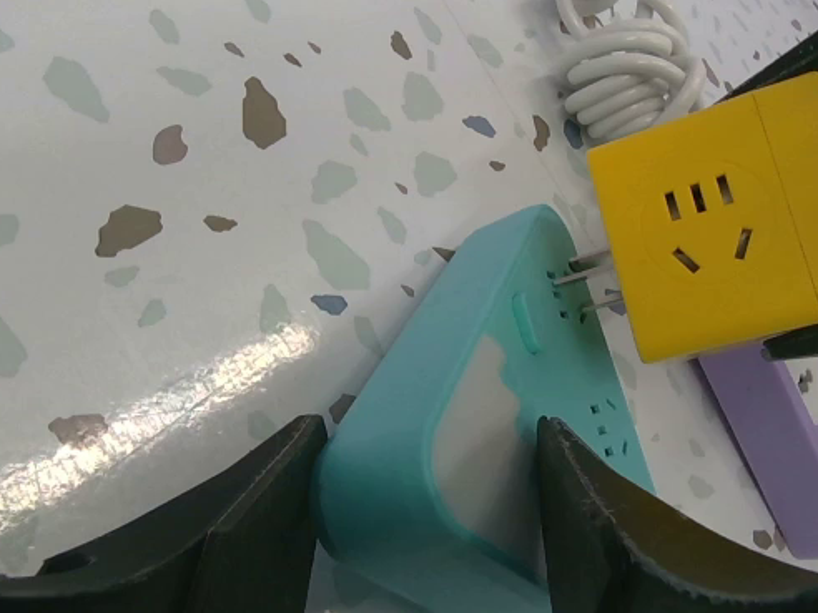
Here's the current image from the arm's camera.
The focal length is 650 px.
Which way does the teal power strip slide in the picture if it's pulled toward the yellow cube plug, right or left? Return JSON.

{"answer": "right"}

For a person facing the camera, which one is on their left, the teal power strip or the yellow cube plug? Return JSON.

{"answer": "the yellow cube plug"}

